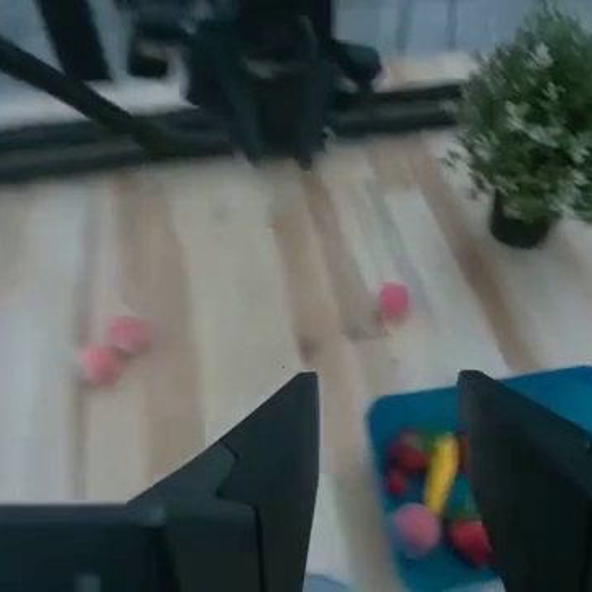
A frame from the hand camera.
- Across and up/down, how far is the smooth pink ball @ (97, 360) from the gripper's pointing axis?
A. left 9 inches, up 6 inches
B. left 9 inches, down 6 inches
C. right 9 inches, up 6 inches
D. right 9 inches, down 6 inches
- B
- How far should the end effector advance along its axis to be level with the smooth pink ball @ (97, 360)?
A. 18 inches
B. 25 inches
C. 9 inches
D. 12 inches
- D
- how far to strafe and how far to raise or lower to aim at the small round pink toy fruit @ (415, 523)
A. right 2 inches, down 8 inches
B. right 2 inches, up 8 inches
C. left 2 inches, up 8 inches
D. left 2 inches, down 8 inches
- A
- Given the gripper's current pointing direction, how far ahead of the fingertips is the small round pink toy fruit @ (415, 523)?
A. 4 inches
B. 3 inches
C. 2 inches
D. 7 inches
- D
